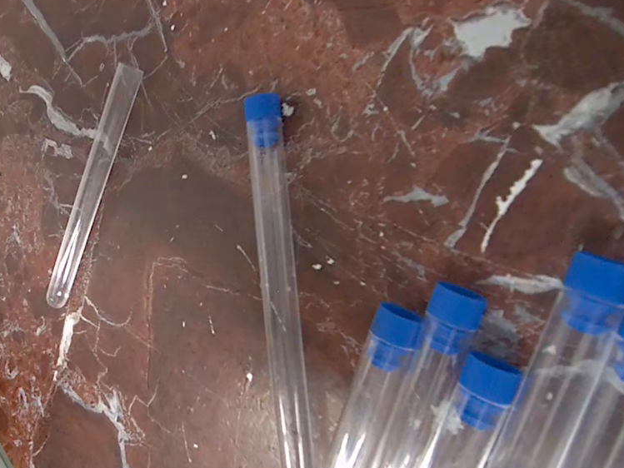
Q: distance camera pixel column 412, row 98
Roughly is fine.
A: It's 231 mm away.
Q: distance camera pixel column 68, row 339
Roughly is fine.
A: It's 332 mm away.
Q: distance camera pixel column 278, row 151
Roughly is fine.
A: It's 254 mm away.
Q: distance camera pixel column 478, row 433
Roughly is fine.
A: It's 217 mm away.
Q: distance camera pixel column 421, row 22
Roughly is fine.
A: It's 230 mm away.
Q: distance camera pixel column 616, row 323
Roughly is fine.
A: It's 195 mm away.
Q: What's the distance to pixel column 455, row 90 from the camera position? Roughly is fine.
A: Approximately 225 mm.
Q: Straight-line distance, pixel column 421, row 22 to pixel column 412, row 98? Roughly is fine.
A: Best guess: 26 mm.
